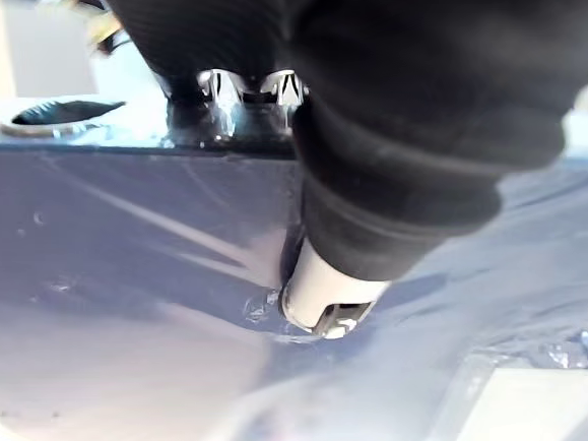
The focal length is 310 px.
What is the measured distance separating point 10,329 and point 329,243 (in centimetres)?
19.2

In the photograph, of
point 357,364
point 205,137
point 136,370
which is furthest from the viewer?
point 136,370

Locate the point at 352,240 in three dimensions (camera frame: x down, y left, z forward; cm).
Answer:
(0.5, -1.3, 6.9)

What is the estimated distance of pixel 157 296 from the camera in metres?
0.133

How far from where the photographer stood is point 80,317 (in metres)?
0.159

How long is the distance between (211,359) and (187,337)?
2.0cm

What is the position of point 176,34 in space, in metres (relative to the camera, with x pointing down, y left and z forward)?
(-0.036, 0.023, 0.062)

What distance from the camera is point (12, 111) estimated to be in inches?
3.19

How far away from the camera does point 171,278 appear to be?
12.3cm

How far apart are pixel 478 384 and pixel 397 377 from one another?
0.153 feet

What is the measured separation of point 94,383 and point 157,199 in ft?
0.490

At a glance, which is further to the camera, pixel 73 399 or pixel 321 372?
pixel 73 399

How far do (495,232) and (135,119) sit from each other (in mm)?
106

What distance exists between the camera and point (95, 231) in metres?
0.130

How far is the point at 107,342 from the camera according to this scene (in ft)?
0.514

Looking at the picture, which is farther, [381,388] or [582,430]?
[582,430]

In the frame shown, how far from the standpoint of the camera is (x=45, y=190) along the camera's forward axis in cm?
9.9

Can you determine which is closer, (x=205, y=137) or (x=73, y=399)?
(x=205, y=137)

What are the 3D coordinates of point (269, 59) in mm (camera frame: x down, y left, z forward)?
(-44, 7, 87)

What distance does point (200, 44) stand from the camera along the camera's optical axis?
78mm

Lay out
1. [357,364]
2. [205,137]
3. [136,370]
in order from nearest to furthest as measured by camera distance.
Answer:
[205,137], [357,364], [136,370]

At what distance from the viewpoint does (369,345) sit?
108 millimetres

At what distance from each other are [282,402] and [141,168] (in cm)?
12.2
